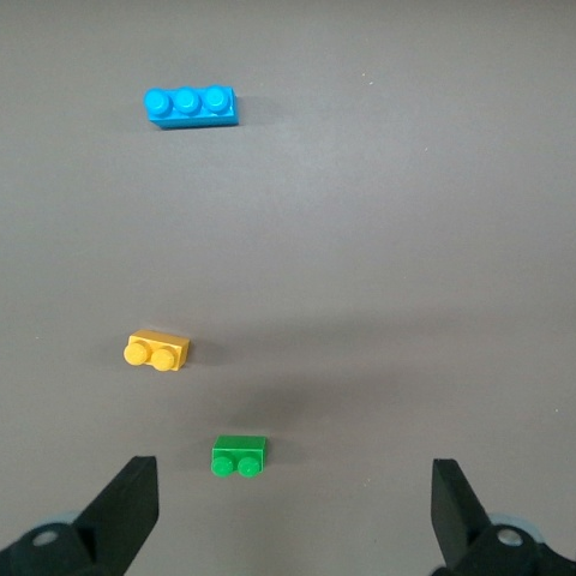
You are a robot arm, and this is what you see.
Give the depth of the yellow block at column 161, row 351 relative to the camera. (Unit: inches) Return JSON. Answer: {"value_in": 21.1}
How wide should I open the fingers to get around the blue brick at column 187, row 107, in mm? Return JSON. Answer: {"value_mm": 45}
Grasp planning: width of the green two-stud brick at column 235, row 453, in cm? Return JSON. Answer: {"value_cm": 6.2}
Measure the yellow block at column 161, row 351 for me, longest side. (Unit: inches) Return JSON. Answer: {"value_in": 2.7}
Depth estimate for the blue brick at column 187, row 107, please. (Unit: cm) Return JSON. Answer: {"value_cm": 50.2}
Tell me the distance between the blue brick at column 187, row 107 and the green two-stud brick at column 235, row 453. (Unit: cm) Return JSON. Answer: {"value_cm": 40.6}
